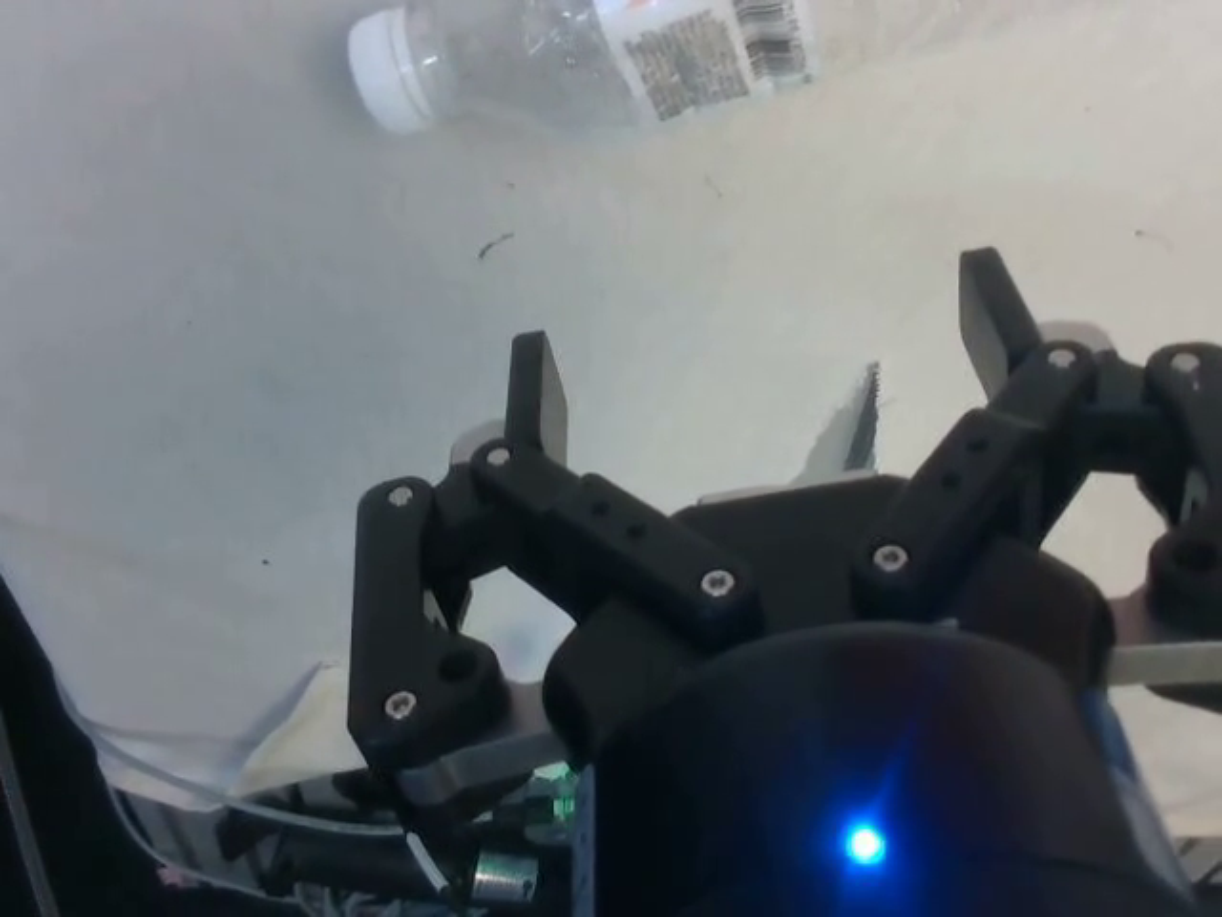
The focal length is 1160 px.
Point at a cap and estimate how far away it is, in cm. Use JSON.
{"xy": [379, 56], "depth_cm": 31.0}
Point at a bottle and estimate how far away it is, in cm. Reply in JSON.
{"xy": [566, 65], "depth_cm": 29.3}
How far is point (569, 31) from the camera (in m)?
0.29
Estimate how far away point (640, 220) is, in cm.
39.7
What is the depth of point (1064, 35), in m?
0.35
